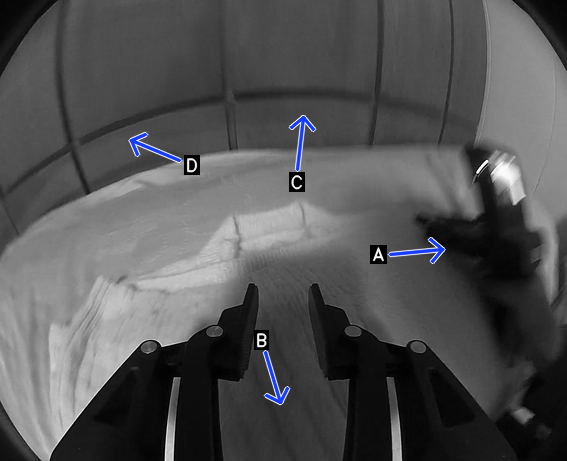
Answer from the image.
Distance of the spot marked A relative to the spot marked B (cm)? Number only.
23.3
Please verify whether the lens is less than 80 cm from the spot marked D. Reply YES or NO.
YES.
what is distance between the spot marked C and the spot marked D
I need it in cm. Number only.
38.8
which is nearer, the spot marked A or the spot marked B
spot marked B
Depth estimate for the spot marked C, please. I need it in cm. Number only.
45.9
